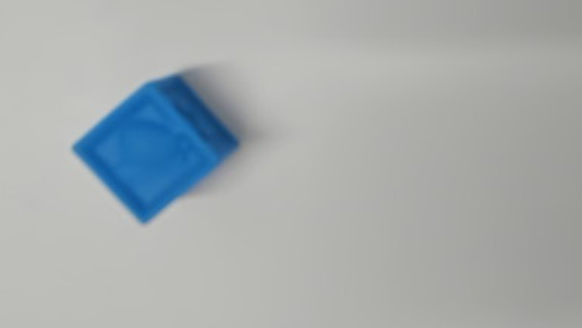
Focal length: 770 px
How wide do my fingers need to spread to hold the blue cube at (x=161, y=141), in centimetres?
approx. 6.9 centimetres

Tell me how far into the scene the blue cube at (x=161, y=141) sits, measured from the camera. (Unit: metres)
approx. 0.397 metres

